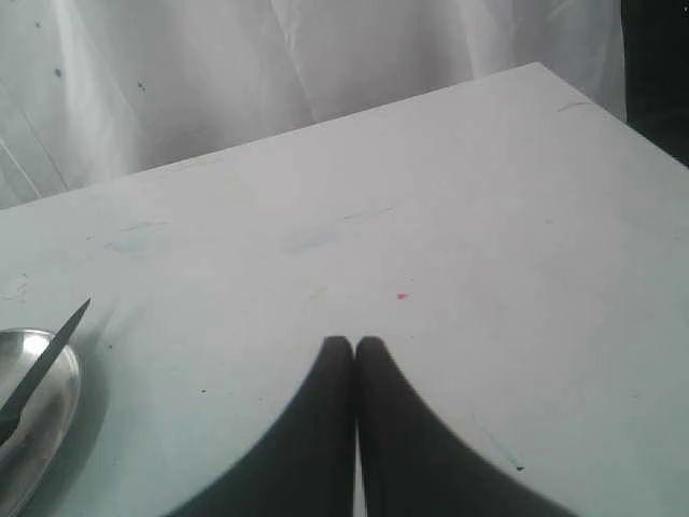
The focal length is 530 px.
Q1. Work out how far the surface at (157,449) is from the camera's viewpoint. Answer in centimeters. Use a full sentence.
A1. The surface at (157,449) lies at roughly 34.1 centimeters from the camera.

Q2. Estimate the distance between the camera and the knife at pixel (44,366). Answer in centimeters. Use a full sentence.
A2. From the viewpoint of this photo, the knife at pixel (44,366) is 40.7 centimeters away.

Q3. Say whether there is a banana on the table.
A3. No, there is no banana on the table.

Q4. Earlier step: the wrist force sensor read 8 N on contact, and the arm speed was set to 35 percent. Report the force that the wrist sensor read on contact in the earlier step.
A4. The wrist force sensor read 8 N on contact.

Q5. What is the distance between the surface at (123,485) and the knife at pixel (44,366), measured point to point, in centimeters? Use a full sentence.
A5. A straight line from the surface at (123,485) to the knife at pixel (44,366) would be 13.5 centimeters long.

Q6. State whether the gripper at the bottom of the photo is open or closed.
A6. The gripper is closed.

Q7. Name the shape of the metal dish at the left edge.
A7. Round

